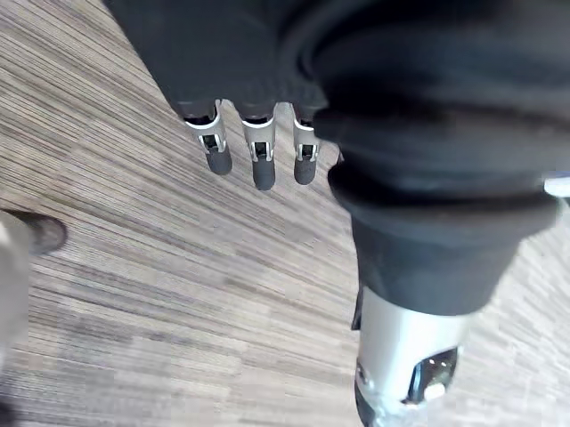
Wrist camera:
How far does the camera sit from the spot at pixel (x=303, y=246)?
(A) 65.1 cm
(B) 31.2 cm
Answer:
A
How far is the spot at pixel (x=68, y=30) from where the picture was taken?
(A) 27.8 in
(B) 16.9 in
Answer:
B
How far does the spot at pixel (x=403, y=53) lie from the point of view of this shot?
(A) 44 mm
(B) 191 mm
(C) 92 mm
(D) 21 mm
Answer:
A
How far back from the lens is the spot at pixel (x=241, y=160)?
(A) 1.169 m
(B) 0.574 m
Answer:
B
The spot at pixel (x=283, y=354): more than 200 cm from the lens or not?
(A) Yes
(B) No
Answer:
B
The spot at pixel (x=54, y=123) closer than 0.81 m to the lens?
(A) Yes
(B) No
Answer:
A
